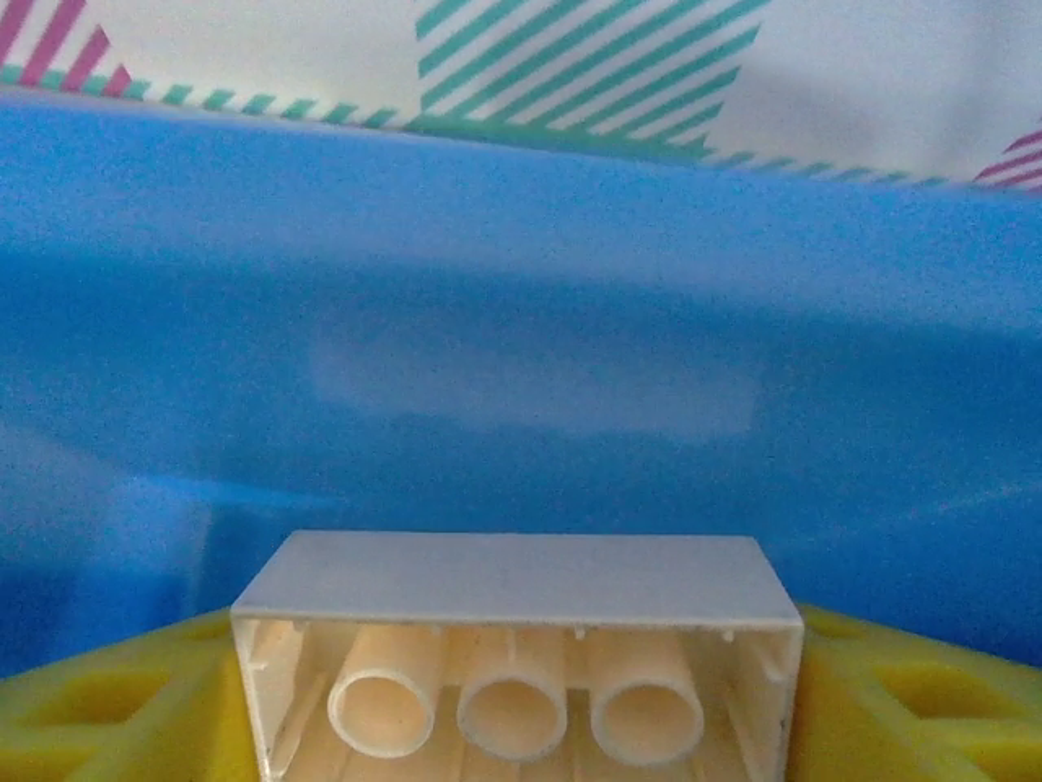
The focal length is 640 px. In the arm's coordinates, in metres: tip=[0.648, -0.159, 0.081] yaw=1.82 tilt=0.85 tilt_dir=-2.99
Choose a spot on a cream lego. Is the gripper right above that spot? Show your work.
Cream lego: pixel (515, 574)
Going straight down, the gripper lands at: (517, 635)
Offset right in the image ≈ -0.001 m
Offset up in the image ≈ 0.008 m
Image right, in the arm's axes = (cos(yaw), sin(yaw)) = (cos(1.82), sin(1.82)) = (-0.247, 0.969)
Image up, in the arm's axes = (-sin(yaw), cos(yaw)) = (-0.969, -0.247)
Move = offset right * image right + offset up * image up = -0.001 * (-0.247, 0.969) + 0.008 * (-0.969, -0.247) = (-0.008, -0.003) m
Target = tip + move = (0.648, -0.159) + (-0.008, -0.003) = (0.640, -0.162) m
Length of the move = sqrt((-0.008)^2 + (-0.003)^2) = 0.009 m
Lined up (within 0.02 m)? 0.009 < 0.02, so yes
